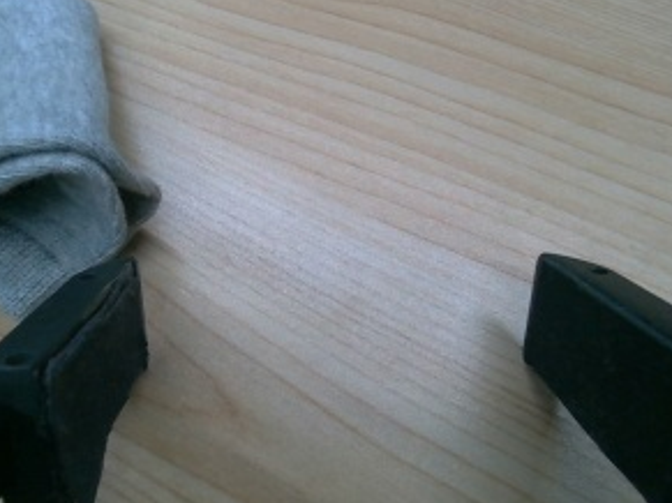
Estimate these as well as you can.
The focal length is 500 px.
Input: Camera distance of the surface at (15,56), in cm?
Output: 10.4
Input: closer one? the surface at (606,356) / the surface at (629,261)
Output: surface at (606,356)
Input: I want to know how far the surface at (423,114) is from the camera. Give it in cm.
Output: 13.7
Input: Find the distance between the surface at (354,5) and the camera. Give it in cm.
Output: 15.8
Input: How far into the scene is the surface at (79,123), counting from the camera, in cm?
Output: 8.8
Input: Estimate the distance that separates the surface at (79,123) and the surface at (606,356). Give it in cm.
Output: 9.4
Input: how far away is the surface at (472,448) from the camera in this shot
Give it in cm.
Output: 9.7
